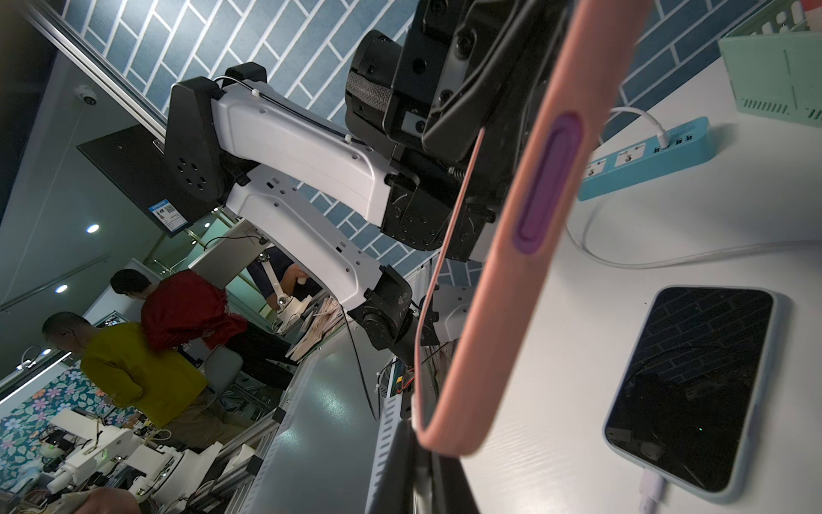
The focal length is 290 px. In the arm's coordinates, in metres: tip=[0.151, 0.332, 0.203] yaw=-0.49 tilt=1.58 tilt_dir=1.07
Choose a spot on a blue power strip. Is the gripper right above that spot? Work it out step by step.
Blue power strip: at (643, 161)
Spot straight below the gripper: below the image
Gap right in the image: about 0.250 m
Gap up in the image: about 0.327 m
Image right, in the arm's axes = (cos(yaw), sin(yaw)) = (cos(-0.49), sin(-0.49)) = (0.882, -0.471)
Image up, in the arm's axes = (-sin(yaw), cos(yaw)) = (0.471, 0.882)
Move = gap right * image right + gap up * image up = 0.250 * (0.882, -0.471) + 0.327 * (0.471, 0.882) = (0.375, 0.171) m
Target = tip + move = (0.151, 0.332) + (0.375, 0.171) = (0.526, 0.503) m
Length of the move = sqrt(0.375^2 + 0.171^2) = 0.412 m
Lined up (within 0.02 m)? 0.412 >= 0.02, so no
